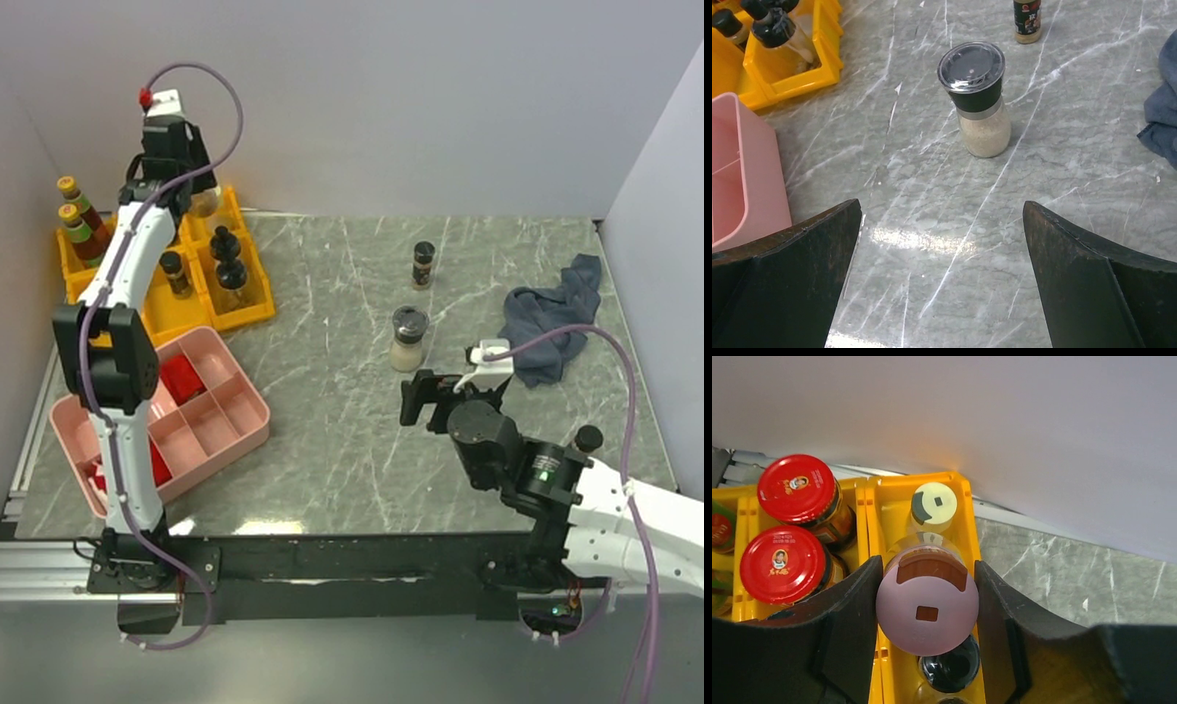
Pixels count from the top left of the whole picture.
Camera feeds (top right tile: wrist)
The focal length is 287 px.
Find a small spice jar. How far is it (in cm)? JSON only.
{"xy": [1026, 18], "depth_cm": 38.9}
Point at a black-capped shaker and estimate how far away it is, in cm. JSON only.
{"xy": [977, 98], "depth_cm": 25.8}
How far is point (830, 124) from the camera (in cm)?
45.3
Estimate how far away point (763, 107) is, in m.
0.51
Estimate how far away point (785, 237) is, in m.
0.09
